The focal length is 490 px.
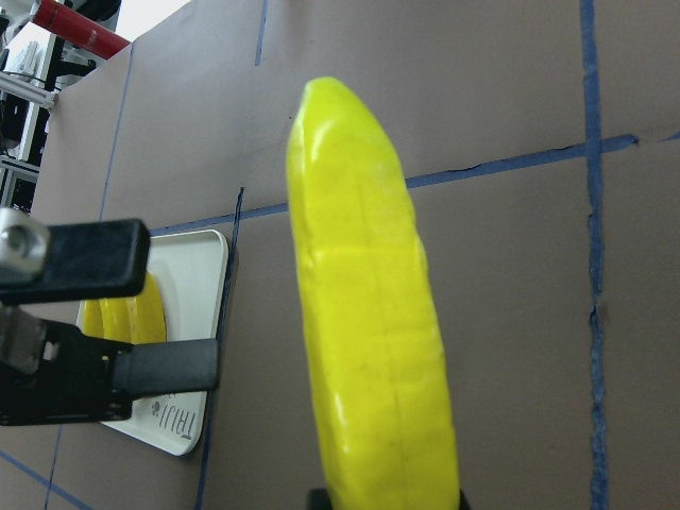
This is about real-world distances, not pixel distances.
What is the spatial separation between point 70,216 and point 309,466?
76.7 centimetres

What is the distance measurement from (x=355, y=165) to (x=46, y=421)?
0.205 meters

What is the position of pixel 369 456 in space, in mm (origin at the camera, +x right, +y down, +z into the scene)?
(6, 47, 113)

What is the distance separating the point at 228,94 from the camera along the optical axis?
0.671 meters

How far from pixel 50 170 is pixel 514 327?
1.110 meters

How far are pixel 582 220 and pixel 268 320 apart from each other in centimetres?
32.1

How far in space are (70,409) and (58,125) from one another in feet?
3.623

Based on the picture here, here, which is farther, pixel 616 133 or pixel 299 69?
pixel 299 69

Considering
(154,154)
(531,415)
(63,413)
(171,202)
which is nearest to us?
(63,413)

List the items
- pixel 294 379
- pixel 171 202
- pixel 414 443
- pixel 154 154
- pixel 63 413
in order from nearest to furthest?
pixel 414 443, pixel 63 413, pixel 294 379, pixel 171 202, pixel 154 154

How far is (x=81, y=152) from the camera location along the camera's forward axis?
3.281ft

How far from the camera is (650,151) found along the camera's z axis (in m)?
0.318

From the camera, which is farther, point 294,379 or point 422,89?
point 294,379

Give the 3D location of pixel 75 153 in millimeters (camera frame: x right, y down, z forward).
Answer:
(-550, -207, 1017)

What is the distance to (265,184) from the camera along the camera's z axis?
57.8 cm

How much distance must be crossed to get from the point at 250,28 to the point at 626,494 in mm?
660

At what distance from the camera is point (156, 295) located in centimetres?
66.9

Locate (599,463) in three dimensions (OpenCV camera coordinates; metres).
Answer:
(0.158, 0.129, 0.300)

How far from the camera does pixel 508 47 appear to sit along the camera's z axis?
1.322 ft

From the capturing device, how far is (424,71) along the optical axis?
0.455 m

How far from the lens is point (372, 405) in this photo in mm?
115

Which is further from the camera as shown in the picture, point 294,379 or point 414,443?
point 294,379

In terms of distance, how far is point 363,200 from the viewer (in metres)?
0.125
